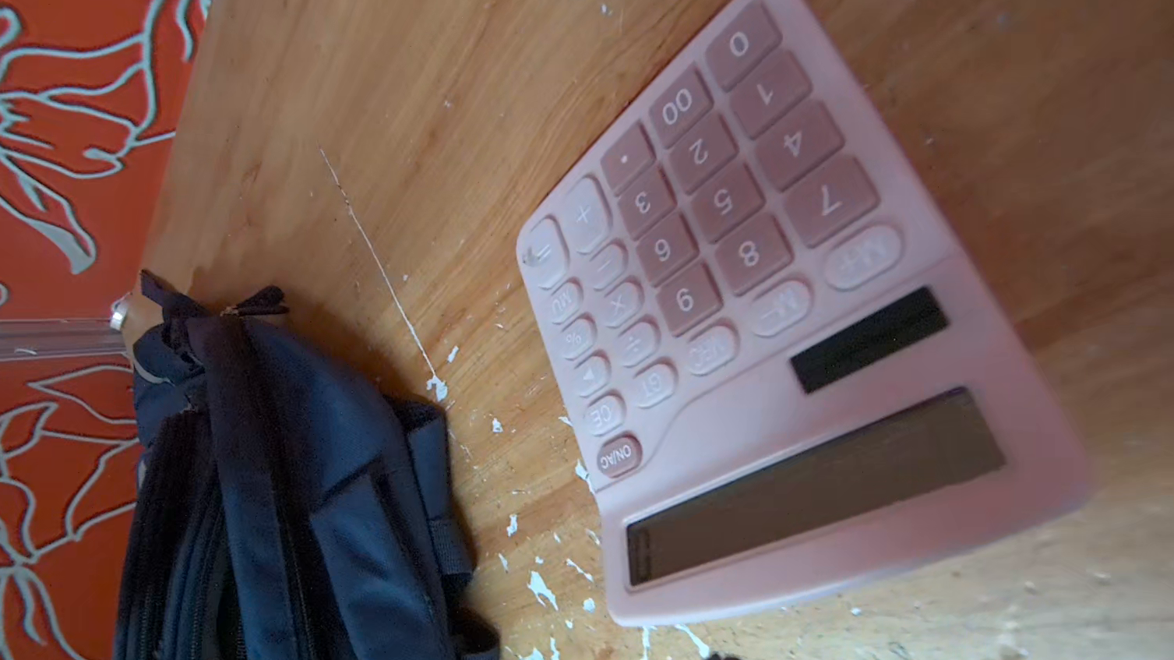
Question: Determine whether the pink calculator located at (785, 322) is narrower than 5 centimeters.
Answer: No

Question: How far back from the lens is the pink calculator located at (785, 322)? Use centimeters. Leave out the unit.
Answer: 13.8

